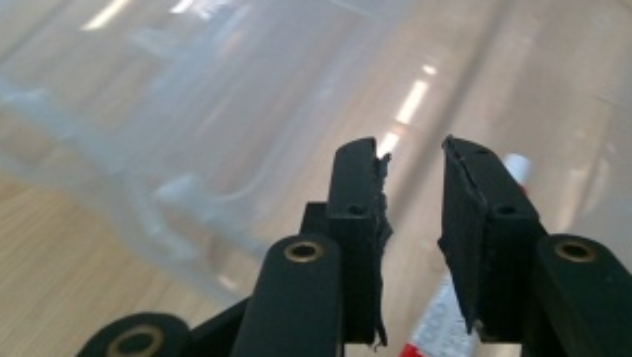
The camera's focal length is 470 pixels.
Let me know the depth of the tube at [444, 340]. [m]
0.235 meters

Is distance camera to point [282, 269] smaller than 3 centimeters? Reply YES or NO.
NO

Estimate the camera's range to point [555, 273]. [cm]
6.5 centimeters

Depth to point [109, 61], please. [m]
0.322 meters

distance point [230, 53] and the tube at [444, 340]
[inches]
8.7 inches

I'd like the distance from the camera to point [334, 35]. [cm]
31.7 centimeters

